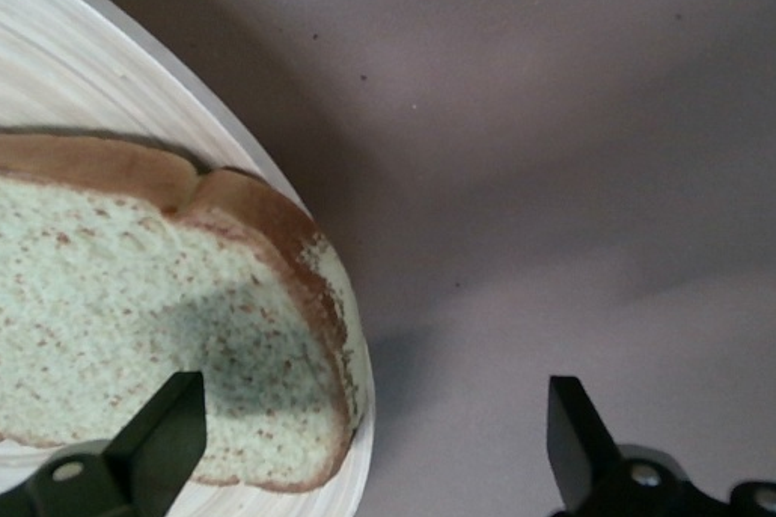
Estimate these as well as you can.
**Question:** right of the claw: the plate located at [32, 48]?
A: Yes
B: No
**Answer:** B: No

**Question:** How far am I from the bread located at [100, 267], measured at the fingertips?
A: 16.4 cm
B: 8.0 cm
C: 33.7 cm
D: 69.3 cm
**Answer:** B: 8.0 cm

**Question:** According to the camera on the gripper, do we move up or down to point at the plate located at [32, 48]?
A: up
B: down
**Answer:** A: up

